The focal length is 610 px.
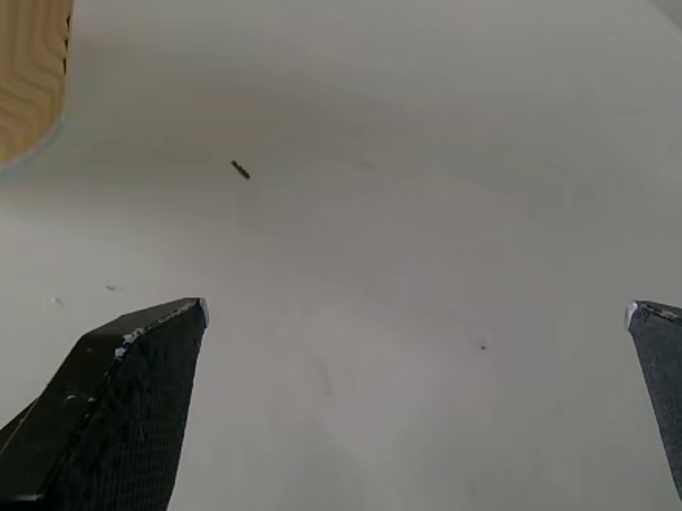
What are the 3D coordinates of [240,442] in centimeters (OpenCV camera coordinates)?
(-2.1, 4.0, 12.7)

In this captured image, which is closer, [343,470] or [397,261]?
[343,470]

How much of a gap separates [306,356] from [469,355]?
44 mm

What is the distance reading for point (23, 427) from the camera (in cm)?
6.3

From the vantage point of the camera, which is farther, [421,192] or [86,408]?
[421,192]

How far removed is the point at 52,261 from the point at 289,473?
0.236ft

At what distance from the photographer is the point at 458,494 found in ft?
0.445

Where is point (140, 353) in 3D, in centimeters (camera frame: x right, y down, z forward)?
(-2.5, 1.2, 7.5)

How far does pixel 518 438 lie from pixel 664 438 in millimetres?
60

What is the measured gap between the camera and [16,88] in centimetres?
13.0

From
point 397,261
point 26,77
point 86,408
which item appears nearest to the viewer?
point 86,408

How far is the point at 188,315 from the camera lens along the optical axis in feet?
0.306

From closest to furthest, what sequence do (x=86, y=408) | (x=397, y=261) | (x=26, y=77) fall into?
(x=86, y=408), (x=26, y=77), (x=397, y=261)

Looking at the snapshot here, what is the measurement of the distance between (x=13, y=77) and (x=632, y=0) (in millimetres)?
278

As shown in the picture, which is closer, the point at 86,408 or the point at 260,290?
the point at 86,408

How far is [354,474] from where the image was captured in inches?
5.17

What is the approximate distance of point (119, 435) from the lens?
2.67 inches

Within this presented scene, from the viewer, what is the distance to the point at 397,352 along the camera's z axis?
0.500 ft

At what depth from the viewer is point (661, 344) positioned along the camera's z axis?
90 mm

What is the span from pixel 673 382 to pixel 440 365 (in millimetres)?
72

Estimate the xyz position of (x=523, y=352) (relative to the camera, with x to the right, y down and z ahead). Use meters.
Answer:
(0.050, 0.027, 0.163)

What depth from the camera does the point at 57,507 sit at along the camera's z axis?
2.25 inches

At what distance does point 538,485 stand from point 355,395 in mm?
49
